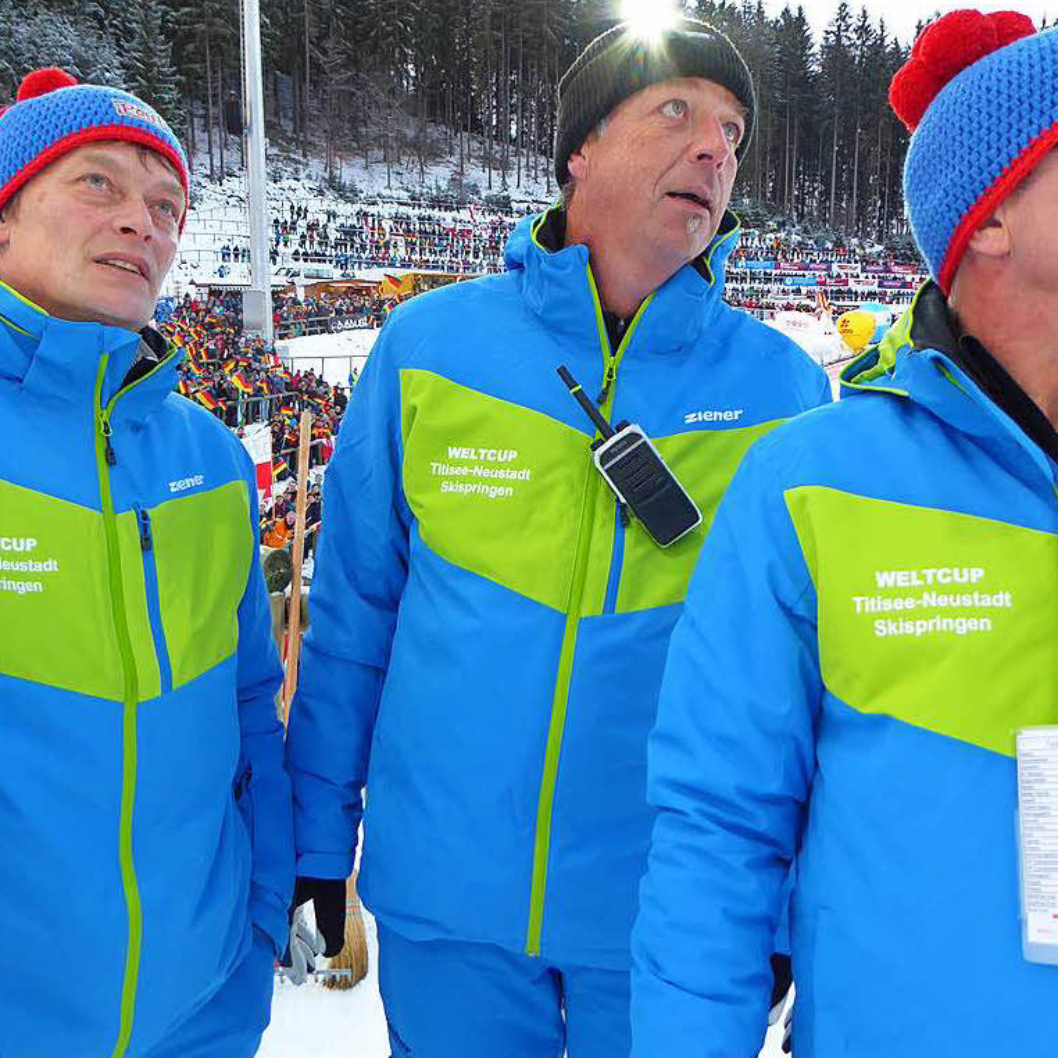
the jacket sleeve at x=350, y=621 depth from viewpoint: 1.43 m.
